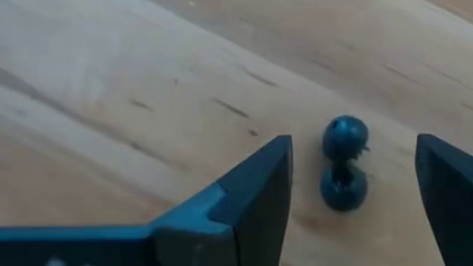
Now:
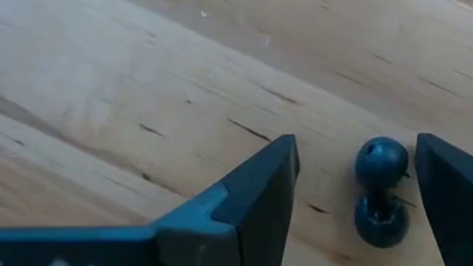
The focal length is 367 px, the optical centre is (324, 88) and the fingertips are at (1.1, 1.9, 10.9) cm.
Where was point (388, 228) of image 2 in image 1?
[348, 194]
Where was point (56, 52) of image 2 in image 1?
[57, 32]
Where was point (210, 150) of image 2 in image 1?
[195, 125]
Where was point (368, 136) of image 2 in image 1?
[334, 115]
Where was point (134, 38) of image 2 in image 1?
[129, 23]
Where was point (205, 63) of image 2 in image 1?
[193, 47]
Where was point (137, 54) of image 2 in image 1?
[131, 37]
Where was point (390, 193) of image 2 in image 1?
[351, 164]
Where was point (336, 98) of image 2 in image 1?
[309, 81]
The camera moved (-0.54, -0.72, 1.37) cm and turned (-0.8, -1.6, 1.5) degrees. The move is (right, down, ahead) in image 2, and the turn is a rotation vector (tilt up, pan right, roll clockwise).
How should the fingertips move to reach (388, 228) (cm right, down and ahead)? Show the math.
Same point in image 1: (348, 194)
Lens distortion: small
Corrected for the turn = (348, 194) rotated by (0.8, 1.6, -1.5) degrees = (361, 188)
Parallax in y = 188 - 228 = -40 px
Pixels from centre = 188 - 88 = 100 px
Depth = (focal length · move down - pixels from centre · move ahead) / parallax = (367 · (-0.72) - 100 · 1.37) / (-40) = (-264.24 - 137) / (-40) = -401.24 / (-40) = 10.0 cm
Right of the camera = (x - centre x) · depth / focal length = (388 - 324) · 10.0 / 367 = 1.7 cm
Down from the camera = (y - centre y) · depth / focal length = (228 - 88) · 10.0 / 367 = 3.8 cm
Offset = (right, down, depth) - fingertips = (1.7, 3.8, 10.0) - (1.1, 1.9, 10.9) = (0.6, 1.9, -0.9) cm
Would closing now pinch that exact spot? maybe
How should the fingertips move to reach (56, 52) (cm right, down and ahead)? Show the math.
Same point in image 1: (57, 32)
Lens distortion: small
Corrected for the turn = (57, 32) rotated by (0.8, 1.6, -1.5) degrees = (70, 35)
Parallax in y = 35 - 52 = -17 px
Pixels from centre = 35 - 88 = -53 px
Depth = (focal length · move down - pixels from centre · move ahead) / parallax = (367 · (-0.72) - (-53) · 1.37) / (-17) = (-264.24 - (-72.61)) / (-17) = -191.63 / (-17) = 11.3 cm
Right of the camera = (x - centre x) · depth / focal length = (56 - 324) · 11.3 / 367 = -8.3 cm
Down from the camera = (y - centre y) · depth / focal length = (52 - 88) · 11.3 / 367 = -1.1 cm
Offset = (right, down, depth) - fingertips = (-8.3, -1.1, 11.3) - (1.1, 1.9, 10.9) = (-9.4, -3.0, 0.4) cm
Would closing now pinch that exact spot? no
